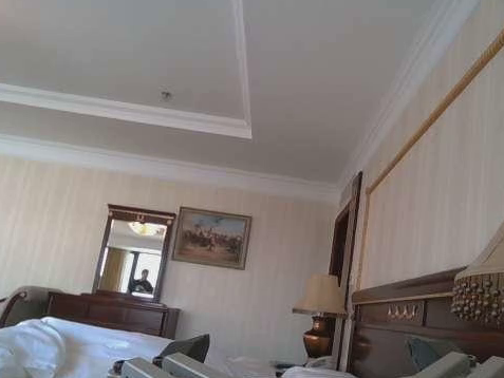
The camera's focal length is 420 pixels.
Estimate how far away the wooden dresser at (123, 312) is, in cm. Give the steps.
Real span ≈ 124.1 cm
Opposite edges: (49, 299), (178, 322)
Apparent span = √((178 - 49)² + (322 - 299)²) = 131 px
Distance from the camera = focal length × real span / apparent span = 420 × 124.1 / 131 = 397.9 cm
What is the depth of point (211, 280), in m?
4.572
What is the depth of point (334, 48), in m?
2.407
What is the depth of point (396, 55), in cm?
239.9
